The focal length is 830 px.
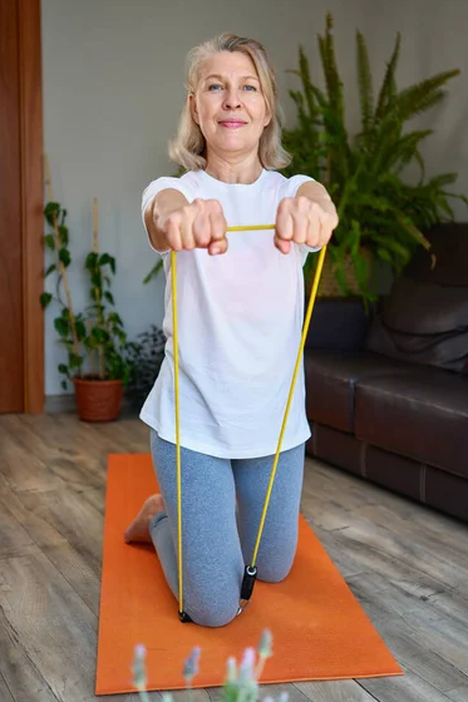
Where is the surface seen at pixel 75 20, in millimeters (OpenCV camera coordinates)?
(-745, -1558, 3898)

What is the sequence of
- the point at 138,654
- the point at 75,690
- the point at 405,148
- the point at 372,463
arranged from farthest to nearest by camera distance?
the point at 405,148 → the point at 372,463 → the point at 75,690 → the point at 138,654

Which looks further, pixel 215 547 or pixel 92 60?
pixel 92 60

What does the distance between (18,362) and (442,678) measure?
2.83m

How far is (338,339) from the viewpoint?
3.53 meters

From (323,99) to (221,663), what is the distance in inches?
113

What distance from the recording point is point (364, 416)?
2.87 metres

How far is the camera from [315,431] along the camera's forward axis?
3.21 meters

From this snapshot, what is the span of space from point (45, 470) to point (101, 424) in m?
0.81

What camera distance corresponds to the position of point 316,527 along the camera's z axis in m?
2.52

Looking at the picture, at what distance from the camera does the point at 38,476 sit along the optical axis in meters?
2.98

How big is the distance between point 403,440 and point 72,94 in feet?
7.77

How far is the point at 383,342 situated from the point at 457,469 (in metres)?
1.08

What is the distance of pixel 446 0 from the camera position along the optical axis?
3.89 meters

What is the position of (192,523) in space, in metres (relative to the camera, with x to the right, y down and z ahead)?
(-0.09, 0.37, 1.75)

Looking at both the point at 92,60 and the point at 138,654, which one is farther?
the point at 92,60

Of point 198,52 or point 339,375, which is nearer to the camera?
point 198,52

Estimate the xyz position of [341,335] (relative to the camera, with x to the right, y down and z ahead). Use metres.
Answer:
(0.46, -0.07, 3.54)

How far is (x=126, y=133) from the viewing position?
4083mm

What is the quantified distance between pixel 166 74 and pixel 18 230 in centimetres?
107

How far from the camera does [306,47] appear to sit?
4.41 metres

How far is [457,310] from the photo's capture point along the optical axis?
10.4 ft

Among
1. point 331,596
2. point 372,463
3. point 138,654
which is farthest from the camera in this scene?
point 372,463
